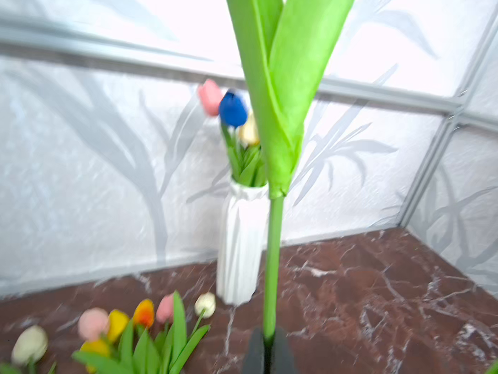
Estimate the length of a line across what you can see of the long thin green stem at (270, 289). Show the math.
Real size ≈ 4.9 cm
Edges: (266, 349), (277, 198)
Size in pixels = √((277 − 266)² + (349 − 198)²) = 151 px
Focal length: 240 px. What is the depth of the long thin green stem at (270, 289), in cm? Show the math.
Depth = focal length × real size / size in pixels = 240 × 4.9 / 151 = 7.8 cm
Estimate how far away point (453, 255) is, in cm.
75.8
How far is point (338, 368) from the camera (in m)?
0.408
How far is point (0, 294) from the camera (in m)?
0.417
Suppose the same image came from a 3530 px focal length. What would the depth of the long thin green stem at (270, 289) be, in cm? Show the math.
Depth = focal length × real size / size in pixels = 3530 × 4.9 / 151 = 114.5 cm
